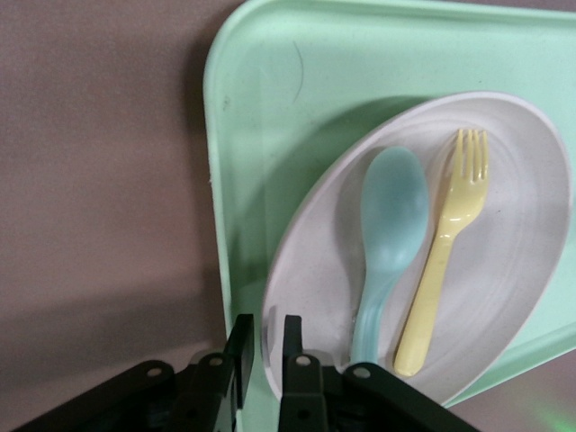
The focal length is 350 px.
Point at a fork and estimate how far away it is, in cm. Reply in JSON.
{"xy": [466, 193], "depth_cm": 16.8}
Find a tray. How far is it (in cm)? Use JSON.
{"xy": [304, 76], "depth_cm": 13.7}
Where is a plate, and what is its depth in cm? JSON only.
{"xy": [505, 256], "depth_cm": 21.5}
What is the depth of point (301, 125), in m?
0.143
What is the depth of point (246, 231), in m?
0.151
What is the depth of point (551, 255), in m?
0.214
